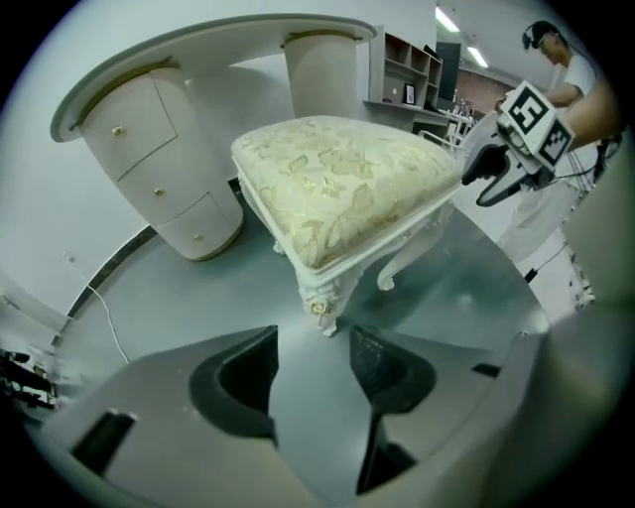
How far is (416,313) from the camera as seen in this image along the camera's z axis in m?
0.388

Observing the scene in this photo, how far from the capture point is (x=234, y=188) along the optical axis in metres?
0.855

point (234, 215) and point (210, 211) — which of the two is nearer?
point (210, 211)

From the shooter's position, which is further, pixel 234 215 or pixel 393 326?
pixel 234 215

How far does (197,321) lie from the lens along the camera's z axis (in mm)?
418

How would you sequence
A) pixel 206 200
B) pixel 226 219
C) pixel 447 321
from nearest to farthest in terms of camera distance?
pixel 447 321 → pixel 206 200 → pixel 226 219

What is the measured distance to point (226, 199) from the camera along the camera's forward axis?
0.552m

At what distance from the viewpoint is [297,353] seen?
0.359 m

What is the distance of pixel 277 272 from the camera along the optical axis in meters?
0.514

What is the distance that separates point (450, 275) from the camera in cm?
44.0

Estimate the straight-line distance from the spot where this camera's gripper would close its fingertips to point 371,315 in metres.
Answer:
0.353

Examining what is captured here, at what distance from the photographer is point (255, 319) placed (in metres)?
0.422

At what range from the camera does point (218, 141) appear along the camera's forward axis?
0.643 m

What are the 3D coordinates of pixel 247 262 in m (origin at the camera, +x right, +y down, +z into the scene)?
(-0.271, 0.034, 0.549)

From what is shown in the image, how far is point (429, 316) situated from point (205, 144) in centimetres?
94.7

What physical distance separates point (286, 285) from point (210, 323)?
296 mm

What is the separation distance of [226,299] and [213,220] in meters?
0.304

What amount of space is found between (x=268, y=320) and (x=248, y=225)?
0.459m

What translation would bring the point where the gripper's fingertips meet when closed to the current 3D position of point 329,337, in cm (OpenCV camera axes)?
(2.6, 17.8, 26.9)

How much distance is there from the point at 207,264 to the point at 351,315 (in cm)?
60.1

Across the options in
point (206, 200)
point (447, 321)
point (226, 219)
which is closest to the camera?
point (447, 321)

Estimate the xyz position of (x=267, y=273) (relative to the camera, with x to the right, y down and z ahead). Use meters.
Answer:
(-0.178, 0.070, 0.515)

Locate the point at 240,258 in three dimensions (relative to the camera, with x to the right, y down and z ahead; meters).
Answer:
(-0.308, 0.020, 0.562)

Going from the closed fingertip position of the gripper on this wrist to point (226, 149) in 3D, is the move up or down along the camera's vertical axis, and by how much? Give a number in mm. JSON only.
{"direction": "up", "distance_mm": 667}

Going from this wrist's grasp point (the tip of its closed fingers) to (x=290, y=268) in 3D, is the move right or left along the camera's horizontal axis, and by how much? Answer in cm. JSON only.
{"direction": "left", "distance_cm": 10.4}

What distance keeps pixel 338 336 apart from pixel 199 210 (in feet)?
2.040
